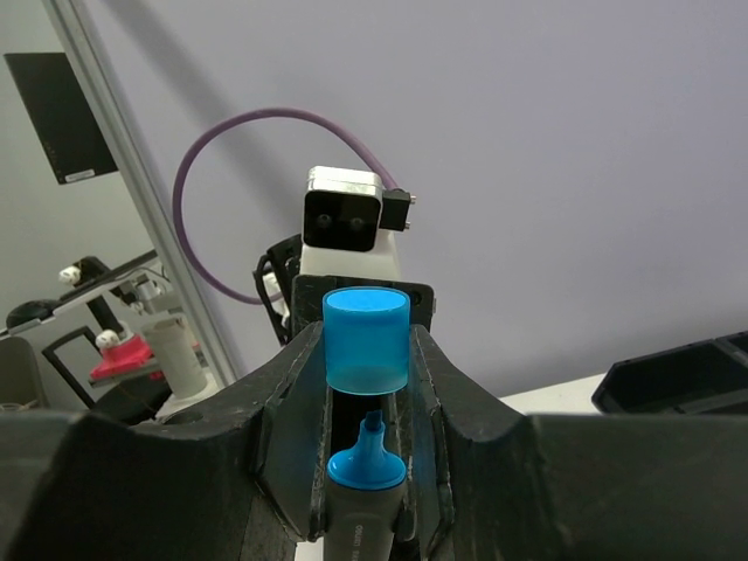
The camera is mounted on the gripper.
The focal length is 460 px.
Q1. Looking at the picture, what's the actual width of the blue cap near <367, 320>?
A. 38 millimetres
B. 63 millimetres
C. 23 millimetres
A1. C

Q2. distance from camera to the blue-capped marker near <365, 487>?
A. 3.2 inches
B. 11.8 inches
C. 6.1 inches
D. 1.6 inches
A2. C

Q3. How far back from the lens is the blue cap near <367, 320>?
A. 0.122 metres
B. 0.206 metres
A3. A

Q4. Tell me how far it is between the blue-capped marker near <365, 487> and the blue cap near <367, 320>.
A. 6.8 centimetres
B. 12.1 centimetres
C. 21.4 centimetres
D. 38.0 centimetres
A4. A

